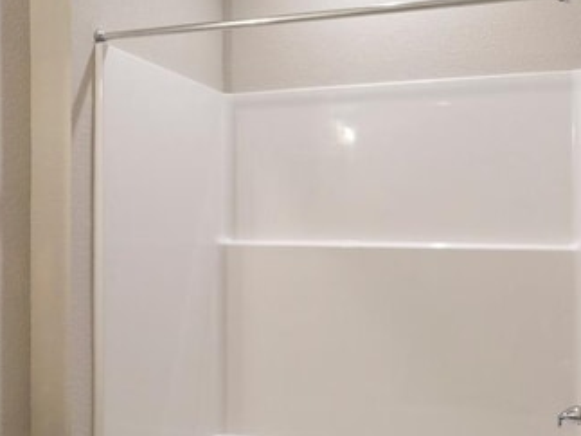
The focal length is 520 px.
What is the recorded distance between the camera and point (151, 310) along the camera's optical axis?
1885 millimetres

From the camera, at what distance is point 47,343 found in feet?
5.32

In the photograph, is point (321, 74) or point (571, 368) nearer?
point (571, 368)

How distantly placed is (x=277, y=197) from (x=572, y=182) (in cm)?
122

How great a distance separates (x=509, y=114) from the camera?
1.95 m

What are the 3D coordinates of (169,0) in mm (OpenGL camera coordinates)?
(-445, 831, -2148)

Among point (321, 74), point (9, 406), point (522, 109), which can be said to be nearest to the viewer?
point (9, 406)

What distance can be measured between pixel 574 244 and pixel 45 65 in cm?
184

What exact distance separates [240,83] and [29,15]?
3.17 feet

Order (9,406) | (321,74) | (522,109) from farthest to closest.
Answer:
(321,74)
(522,109)
(9,406)

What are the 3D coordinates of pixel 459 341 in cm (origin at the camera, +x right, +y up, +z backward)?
(66, -48, -192)

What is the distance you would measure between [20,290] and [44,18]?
0.79 m

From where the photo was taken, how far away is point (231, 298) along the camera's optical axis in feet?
7.63

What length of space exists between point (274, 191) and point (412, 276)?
0.73m

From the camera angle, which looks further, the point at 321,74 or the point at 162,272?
the point at 321,74

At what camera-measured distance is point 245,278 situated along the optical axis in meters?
2.31

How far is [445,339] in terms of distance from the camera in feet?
6.37

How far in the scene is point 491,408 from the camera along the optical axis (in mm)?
1851

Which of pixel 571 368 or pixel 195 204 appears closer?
pixel 571 368

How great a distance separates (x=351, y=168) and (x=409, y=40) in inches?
23.2

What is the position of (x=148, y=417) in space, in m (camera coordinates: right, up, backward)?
(-0.48, -0.69, -1.85)

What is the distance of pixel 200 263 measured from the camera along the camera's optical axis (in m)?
2.18

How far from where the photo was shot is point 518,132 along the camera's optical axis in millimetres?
1934
